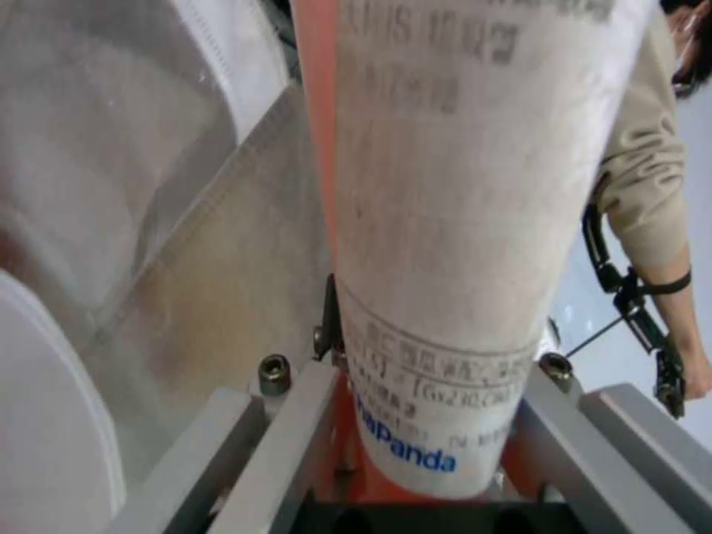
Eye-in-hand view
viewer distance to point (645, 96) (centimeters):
64
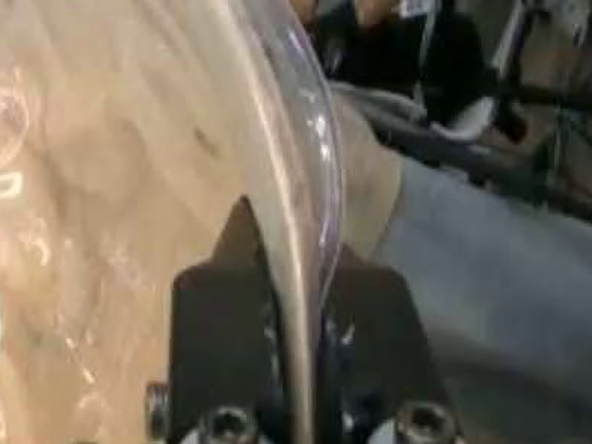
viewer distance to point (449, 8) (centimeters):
201
